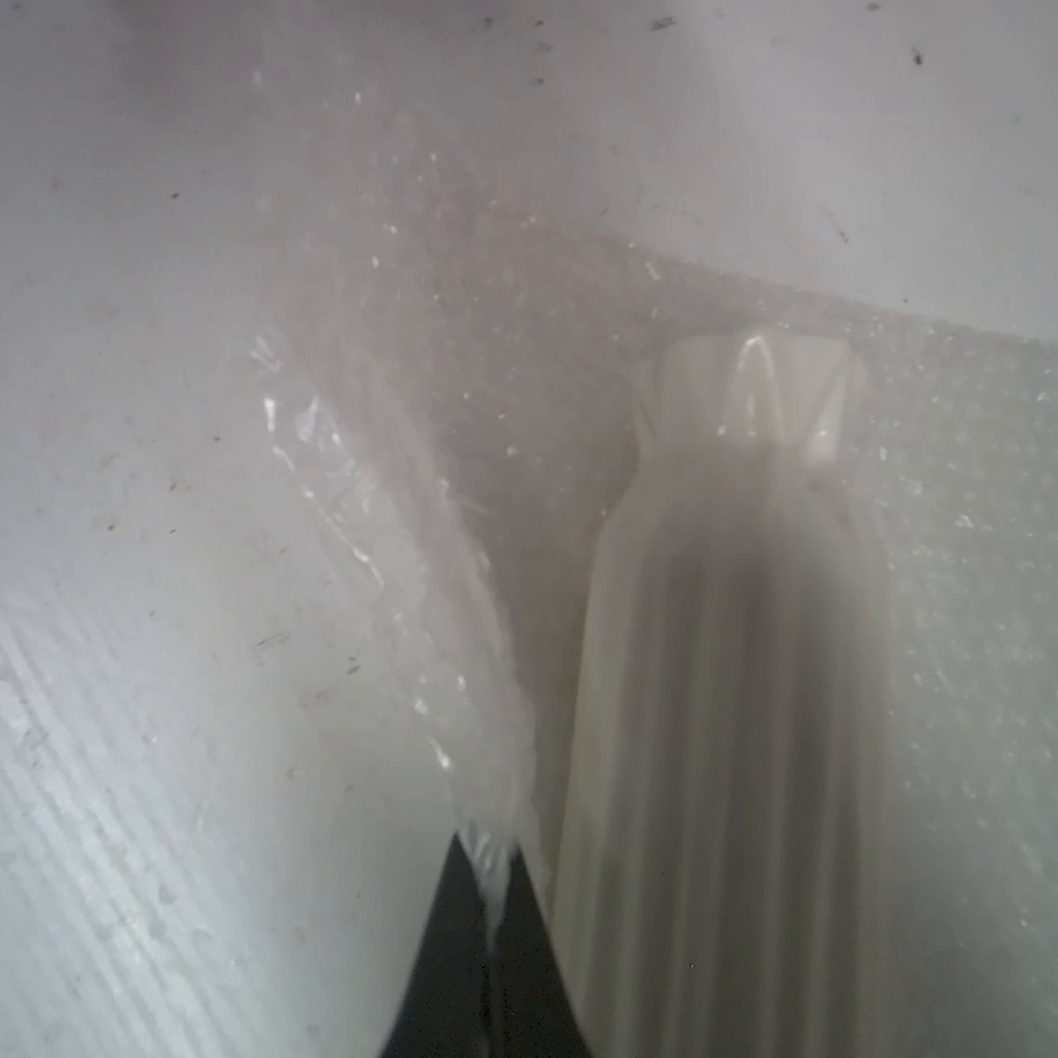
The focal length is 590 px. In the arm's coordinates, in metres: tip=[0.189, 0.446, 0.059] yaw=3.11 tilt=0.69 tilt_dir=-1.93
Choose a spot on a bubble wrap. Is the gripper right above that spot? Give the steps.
Bubble wrap: at (462, 317)
Where the gripper would land: (434, 790)
Offset right in the picture: about 0.003 m
Offset up in the picture: about 0.111 m
Picture right, in the arm's axes = (cos(yaw), sin(yaw)) = (cos(3.11), sin(3.11)) = (-1.000, 0.032)
Picture up, in the arm's axes = (-sin(yaw), cos(yaw)) = (-0.032, -1.000)
Move = offset right * picture right + offset up * picture up = 0.003 * (-1.000, 0.032) + 0.111 * (-0.032, -1.000) = (-0.007, -0.111) m
Target = tip + move = (0.189, 0.446) + (-0.007, -0.111) = (0.182, 0.335) m
Length of the move = sqrt((-0.007)^2 + (-0.111)^2) = 0.111 m
Lined up (within 0.02 m)? 0.111 >= 0.02, so no
